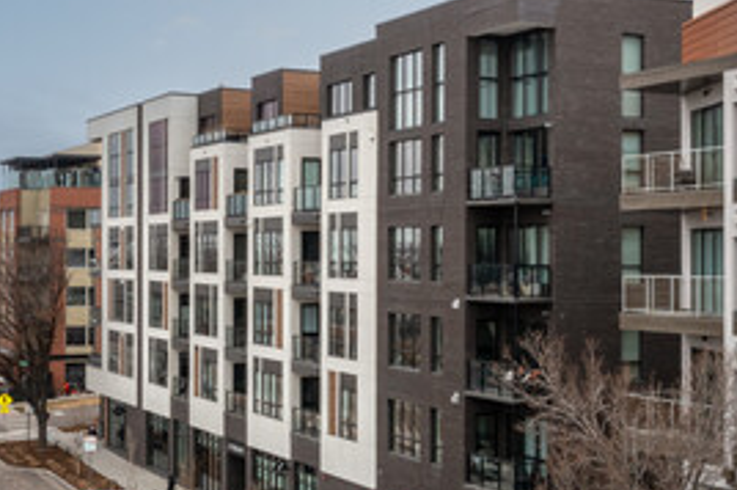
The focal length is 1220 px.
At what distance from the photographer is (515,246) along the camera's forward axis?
1491 inches

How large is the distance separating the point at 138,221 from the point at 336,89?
2494 centimetres

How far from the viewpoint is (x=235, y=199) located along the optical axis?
56108mm

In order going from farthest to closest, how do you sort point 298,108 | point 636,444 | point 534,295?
point 298,108 > point 534,295 > point 636,444

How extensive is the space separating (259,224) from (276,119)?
14.9ft

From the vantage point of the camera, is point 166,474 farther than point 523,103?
Yes

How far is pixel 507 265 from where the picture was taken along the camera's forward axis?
123ft

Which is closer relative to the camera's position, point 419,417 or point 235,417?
point 419,417

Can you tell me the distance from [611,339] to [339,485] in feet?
44.9

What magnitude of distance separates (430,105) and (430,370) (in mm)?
8703

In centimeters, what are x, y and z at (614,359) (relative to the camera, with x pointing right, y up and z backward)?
(747, -346, -3644)

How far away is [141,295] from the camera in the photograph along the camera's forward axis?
6788cm

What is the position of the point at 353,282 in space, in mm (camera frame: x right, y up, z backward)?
(-496, -1366, -44811)

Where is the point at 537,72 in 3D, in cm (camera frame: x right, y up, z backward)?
(526, 533, -3785)

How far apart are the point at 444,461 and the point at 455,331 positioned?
418 centimetres

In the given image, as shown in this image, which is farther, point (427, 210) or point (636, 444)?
point (427, 210)

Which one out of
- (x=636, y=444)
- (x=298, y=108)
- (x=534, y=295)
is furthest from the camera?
(x=298, y=108)

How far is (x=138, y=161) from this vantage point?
226 feet

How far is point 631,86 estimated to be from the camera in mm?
30328

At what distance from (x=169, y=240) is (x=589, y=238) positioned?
107ft

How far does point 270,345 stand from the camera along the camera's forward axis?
170ft

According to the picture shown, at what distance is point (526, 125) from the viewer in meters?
37.8

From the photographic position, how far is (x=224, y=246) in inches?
2248
